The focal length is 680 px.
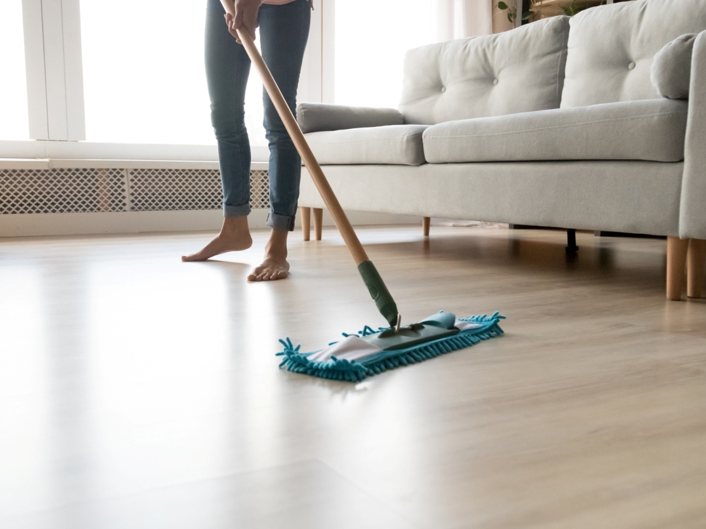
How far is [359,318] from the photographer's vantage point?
1233 mm

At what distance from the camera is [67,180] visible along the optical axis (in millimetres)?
3131

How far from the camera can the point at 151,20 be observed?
3.34 metres

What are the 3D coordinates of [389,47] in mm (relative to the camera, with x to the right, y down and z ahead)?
(215, -1304, 4053)

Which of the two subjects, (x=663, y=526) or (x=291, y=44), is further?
(x=291, y=44)

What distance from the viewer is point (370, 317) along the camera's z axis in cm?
125

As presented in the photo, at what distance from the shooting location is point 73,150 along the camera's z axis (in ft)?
10.5

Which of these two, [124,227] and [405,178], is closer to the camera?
[405,178]

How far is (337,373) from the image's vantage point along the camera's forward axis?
2.79ft

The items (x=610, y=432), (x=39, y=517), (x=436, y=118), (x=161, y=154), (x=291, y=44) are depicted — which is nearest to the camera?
(x=39, y=517)

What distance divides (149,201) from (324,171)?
1094 millimetres

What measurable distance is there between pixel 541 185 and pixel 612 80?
2.38 ft

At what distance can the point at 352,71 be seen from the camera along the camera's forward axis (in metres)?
3.95

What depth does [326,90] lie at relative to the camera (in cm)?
383

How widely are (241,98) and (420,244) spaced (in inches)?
44.3

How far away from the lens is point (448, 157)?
2063 mm

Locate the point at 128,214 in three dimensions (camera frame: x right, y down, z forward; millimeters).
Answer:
(-1093, -245, 3248)

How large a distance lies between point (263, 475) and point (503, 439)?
0.24 m

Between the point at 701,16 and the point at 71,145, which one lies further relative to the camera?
the point at 71,145

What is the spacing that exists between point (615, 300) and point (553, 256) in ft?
2.92

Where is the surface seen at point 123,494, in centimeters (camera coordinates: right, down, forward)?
(-18, 18, 54)

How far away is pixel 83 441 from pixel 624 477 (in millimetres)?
493

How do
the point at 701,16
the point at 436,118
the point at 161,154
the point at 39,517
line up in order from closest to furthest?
the point at 39,517 → the point at 701,16 → the point at 436,118 → the point at 161,154
